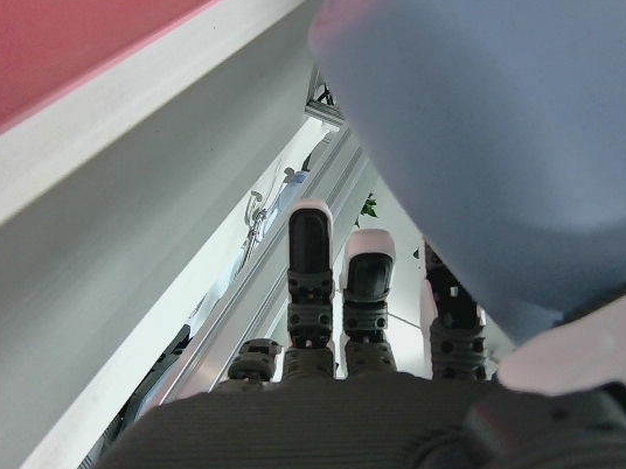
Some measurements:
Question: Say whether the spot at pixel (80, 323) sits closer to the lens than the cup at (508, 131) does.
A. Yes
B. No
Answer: B.

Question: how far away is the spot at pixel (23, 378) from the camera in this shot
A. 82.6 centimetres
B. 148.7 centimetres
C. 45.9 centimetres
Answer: C.

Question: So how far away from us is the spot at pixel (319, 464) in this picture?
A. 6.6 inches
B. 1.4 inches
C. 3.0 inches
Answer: C.

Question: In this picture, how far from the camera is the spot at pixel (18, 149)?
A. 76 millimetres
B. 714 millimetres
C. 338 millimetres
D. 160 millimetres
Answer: C.

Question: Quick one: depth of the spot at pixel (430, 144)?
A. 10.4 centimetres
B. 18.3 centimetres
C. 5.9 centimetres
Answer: A.

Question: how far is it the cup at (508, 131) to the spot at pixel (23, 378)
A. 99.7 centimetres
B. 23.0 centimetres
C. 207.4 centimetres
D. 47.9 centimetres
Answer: D.

